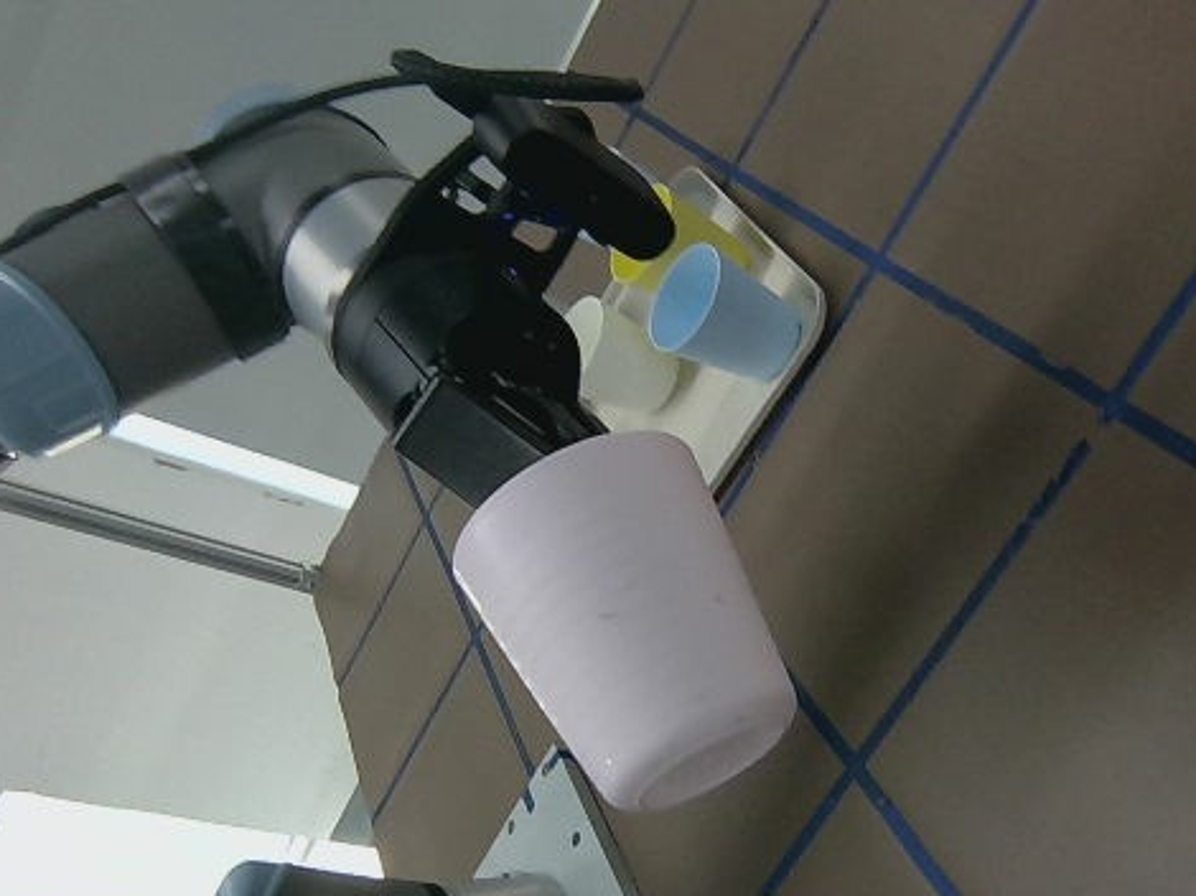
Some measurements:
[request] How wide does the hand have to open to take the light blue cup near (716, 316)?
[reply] 6 centimetres.
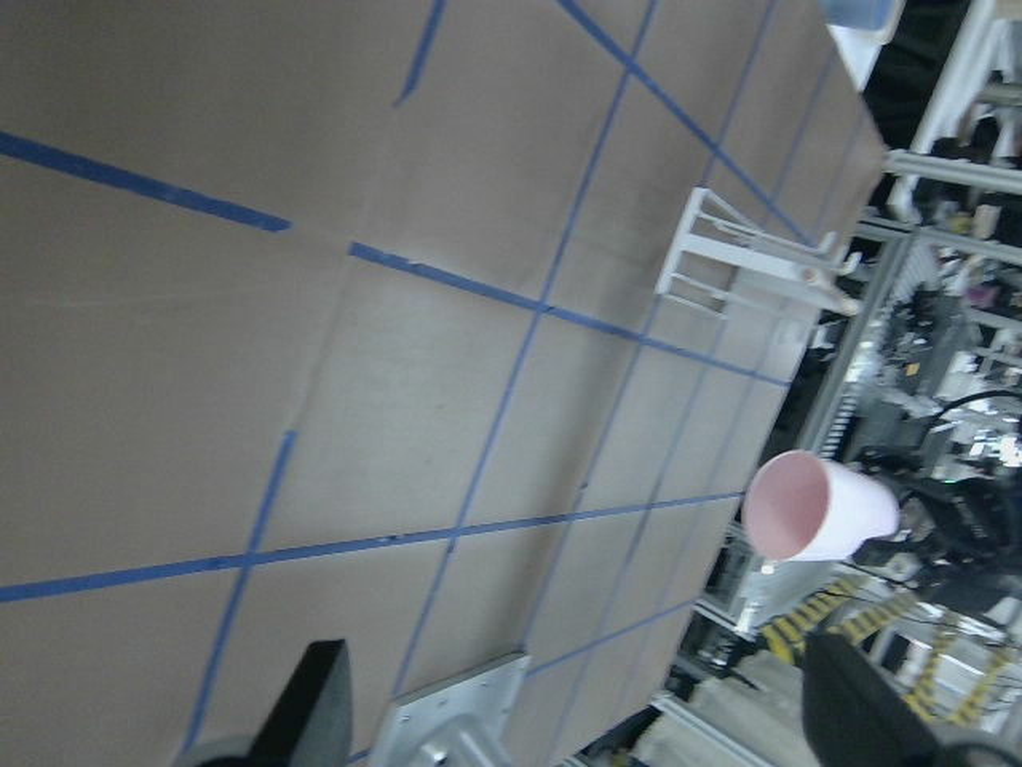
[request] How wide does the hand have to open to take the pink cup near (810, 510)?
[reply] 7 centimetres.
